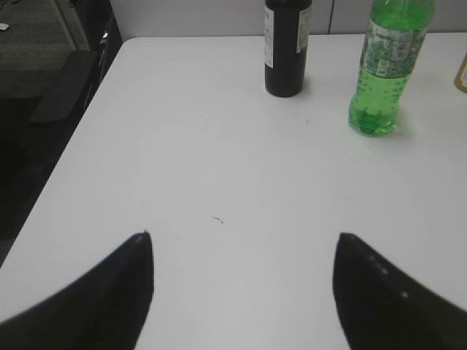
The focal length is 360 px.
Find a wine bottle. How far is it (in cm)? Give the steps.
Position in the image: (287, 21)
Edges: (265, 48), (306, 48)
Apparent size = 306 - 265 = 41 px
Actual size ≈ 5.5 cm
Depth = focal length * actual size / apparent size = 360 * 5.5 / 41 = 48.3 cm
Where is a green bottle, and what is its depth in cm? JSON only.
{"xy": [398, 25], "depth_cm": 34.8}
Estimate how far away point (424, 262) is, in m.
0.348
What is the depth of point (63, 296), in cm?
8.0
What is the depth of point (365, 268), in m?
0.094
